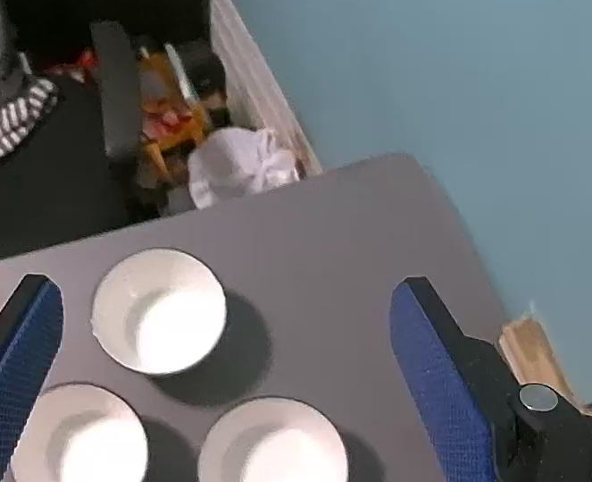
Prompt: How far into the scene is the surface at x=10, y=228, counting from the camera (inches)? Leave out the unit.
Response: 27.8

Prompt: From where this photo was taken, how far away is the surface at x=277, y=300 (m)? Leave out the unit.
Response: 0.474

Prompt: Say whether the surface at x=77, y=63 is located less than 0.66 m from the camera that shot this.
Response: no

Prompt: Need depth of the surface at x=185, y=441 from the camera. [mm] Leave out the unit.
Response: 415

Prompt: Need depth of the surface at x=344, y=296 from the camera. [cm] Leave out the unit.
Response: 48.1

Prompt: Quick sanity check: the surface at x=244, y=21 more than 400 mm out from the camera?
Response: yes

